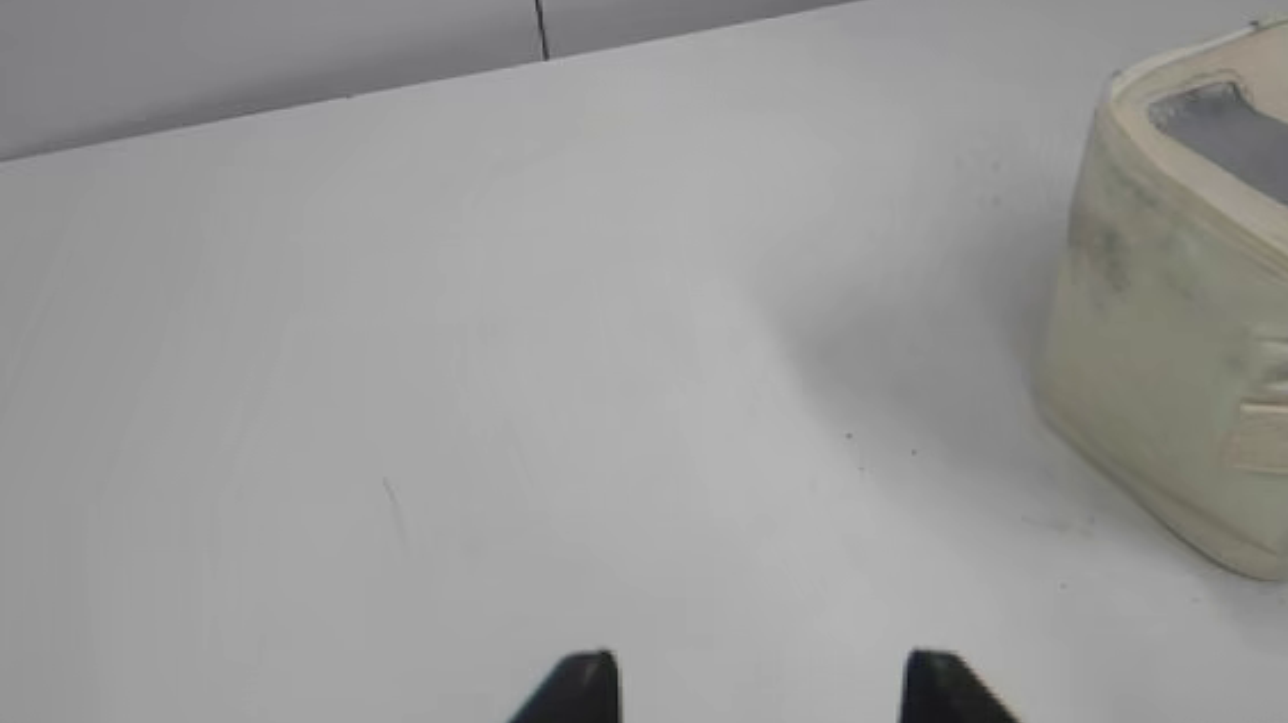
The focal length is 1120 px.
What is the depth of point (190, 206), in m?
0.602
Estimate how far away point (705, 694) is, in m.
0.395
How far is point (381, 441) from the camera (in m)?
0.482
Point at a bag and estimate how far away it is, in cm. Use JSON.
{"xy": [1254, 306], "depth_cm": 34.5}
